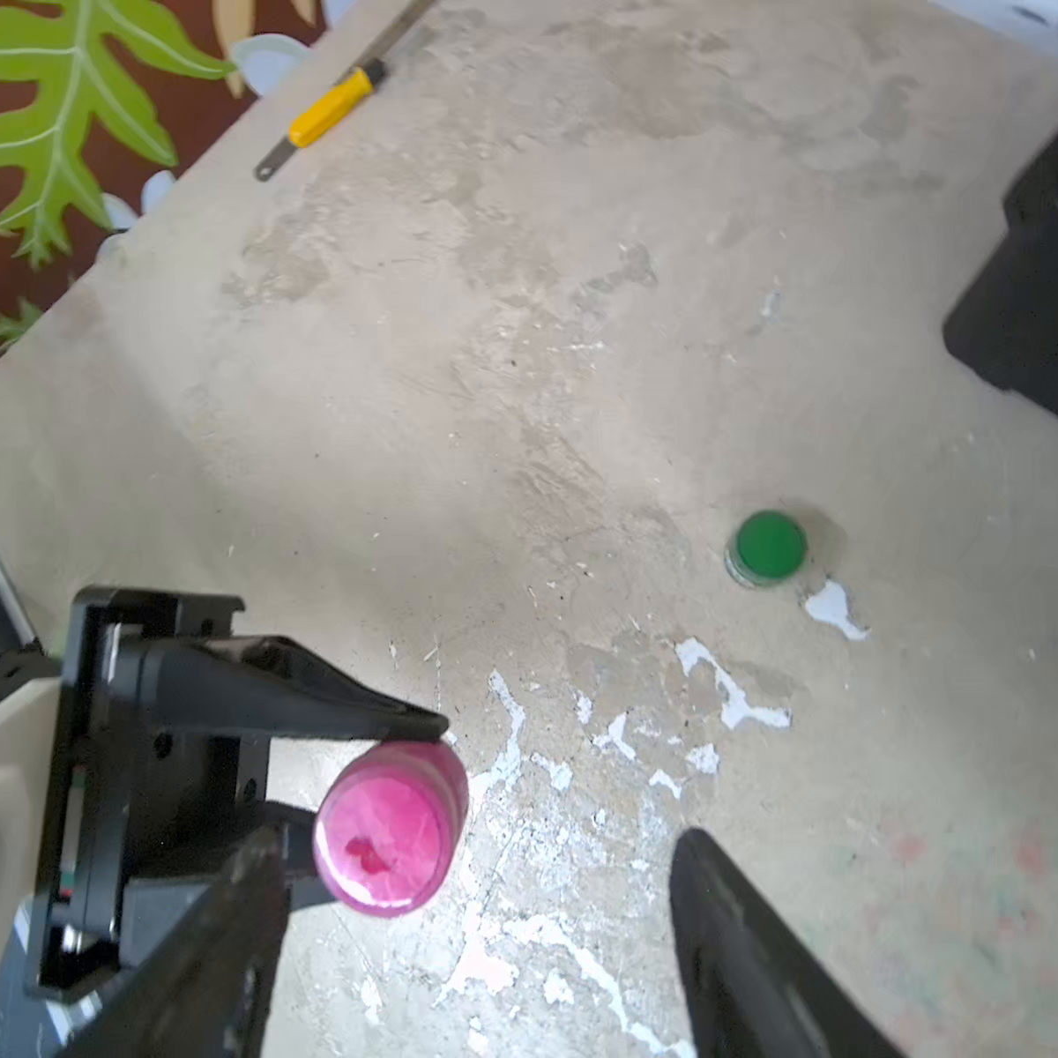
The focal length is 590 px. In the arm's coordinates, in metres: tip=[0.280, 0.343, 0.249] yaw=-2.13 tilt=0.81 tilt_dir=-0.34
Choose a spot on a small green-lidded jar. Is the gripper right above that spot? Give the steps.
Small green-lidded jar: pixel (767, 545)
Spot straight below the gripper: (572, 778)
Offset right in the image: about 0.101 m
Offset up in the image: about 0.103 m
Image right, in the arm's axes = (cos(yaw), sin(yaw)) = (cos(-2.13), sin(-2.13)) = (-0.531, -0.848)
Image up, in the arm's axes = (-sin(yaw), cos(yaw)) = (0.848, -0.531)
Move = offset right * image right + offset up * image up = 0.101 * (-0.531, -0.848) + 0.103 * (0.848, -0.531) = (0.034, -0.140) m
Target = tip + move = (0.280, 0.343) + (0.034, -0.140) = (0.314, 0.203) m
Length of the move = sqrt(0.034^2 + (-0.140)^2) = 0.144 m
Lined up (within 0.02 m)? 0.144 >= 0.02, so no
